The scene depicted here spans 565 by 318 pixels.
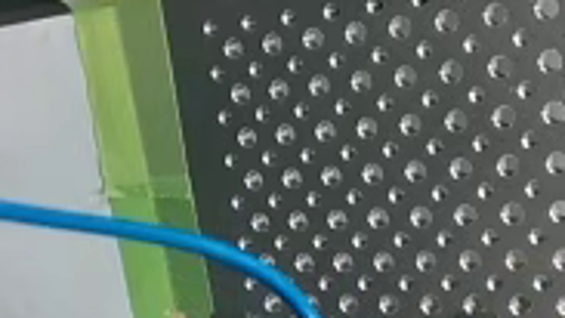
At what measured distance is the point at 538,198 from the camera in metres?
0.37

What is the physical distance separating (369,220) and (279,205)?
0.04m

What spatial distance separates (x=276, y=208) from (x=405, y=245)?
0.06 metres

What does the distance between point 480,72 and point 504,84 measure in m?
0.01

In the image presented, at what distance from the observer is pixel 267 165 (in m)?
0.43

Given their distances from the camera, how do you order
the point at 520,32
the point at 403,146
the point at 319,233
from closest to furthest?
the point at 520,32 → the point at 403,146 → the point at 319,233

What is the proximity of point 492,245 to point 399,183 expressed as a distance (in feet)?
0.16

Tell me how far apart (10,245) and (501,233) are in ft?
0.89

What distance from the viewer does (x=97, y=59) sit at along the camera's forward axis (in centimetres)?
45.9

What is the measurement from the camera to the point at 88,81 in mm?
465

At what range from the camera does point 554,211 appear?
0.37 m

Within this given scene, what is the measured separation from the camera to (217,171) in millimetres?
441

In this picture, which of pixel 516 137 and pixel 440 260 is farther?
pixel 440 260

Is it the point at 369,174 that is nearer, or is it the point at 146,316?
the point at 369,174

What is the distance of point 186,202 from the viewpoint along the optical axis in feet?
1.49

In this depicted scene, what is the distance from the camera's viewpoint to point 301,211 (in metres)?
0.42

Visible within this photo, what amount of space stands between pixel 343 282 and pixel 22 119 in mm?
190

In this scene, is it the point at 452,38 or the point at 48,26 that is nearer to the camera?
the point at 452,38

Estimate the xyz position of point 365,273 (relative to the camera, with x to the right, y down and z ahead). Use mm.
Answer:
(38, 51, 415)

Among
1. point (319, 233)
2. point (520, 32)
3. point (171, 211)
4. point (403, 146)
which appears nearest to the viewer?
point (520, 32)

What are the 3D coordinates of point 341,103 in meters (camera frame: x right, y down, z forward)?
(0.026, -0.024, 0.407)

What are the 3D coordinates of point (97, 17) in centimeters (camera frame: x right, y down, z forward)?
(-8.7, -6.6, 45.5)

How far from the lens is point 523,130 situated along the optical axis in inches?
14.62
